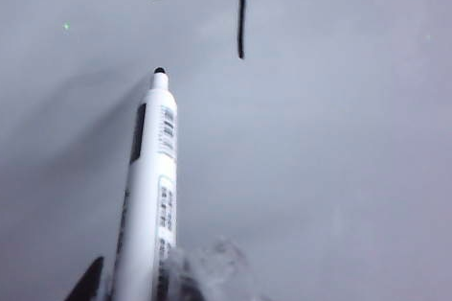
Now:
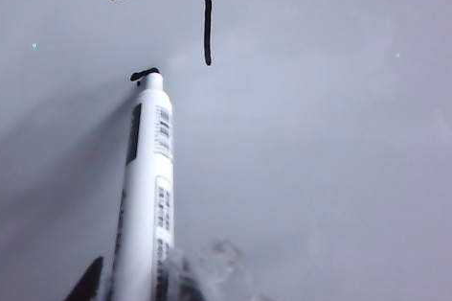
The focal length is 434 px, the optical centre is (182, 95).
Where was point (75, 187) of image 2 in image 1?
[113, 166]
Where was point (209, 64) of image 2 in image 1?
[241, 57]
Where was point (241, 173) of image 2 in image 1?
[267, 159]
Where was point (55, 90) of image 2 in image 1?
[96, 78]
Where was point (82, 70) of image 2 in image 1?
[122, 60]
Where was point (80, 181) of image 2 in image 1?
[118, 161]
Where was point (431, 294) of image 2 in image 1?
[446, 278]
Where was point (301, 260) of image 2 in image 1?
[321, 240]
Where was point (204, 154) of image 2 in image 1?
[233, 140]
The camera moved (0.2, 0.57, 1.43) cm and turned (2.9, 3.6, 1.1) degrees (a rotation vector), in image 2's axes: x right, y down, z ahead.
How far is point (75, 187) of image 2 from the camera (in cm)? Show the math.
Match in image 1: (113, 166)
Lens distortion: small
Without the rotation = (113, 166) rotated by (-2.9, -3.6, -1.1) degrees = (86, 191)
Disparity in x = 86 - 75 = 11 px
Pixels from centre = 86 - 182 = -96 px
Depth = (focal length * move right - pixels from centre * move ahead) / disparity = (434 * 0.2 - (-96) * 1.43) / 11 = (86.8 - (-137.28)) / 11 = 224.08 / 11 = 20.4 cm
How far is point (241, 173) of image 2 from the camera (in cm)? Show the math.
Match in image 1: (267, 159)
Lens distortion: small
Without the rotation = (267, 159) rotated by (-2.9, -3.6, -1.1) degrees = (241, 179)
Disparity in y = 179 - 173 = 6 px, too small to triangulate
Depth ~ 19.5 cm
